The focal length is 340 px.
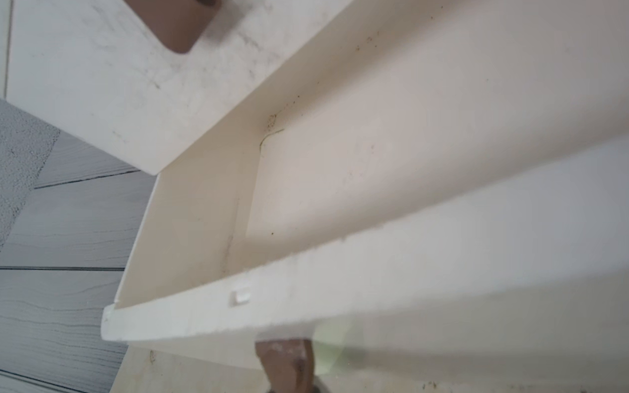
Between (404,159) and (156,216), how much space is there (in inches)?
4.99

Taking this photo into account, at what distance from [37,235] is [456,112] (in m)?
0.746

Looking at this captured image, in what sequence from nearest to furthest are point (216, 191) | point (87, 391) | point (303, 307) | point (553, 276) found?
point (553, 276) → point (303, 307) → point (216, 191) → point (87, 391)

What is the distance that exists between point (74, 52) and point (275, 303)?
0.122 metres

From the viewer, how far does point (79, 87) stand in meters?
0.139

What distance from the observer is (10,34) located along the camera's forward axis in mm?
121

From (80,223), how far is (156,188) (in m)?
0.545

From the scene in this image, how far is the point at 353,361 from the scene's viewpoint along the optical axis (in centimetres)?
10.1

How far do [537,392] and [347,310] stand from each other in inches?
5.81

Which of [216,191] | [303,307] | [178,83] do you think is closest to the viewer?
[303,307]

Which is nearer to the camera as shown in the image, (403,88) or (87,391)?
(403,88)

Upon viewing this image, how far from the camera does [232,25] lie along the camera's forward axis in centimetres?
10.4

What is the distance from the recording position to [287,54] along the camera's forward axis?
0.109 m

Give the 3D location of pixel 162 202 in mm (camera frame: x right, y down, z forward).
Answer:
(-83, 3, 175)

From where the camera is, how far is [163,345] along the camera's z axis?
4.74 inches

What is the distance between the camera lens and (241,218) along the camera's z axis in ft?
0.649

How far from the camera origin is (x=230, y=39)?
0.109m

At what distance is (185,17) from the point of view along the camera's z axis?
9.2 centimetres

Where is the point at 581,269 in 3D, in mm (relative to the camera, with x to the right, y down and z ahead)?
(32, 8, 42)

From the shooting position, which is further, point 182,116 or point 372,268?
point 182,116

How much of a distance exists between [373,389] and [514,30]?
19.1cm

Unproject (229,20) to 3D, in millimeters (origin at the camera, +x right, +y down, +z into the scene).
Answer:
(-27, -51, 103)

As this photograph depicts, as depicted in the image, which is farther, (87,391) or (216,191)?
(87,391)
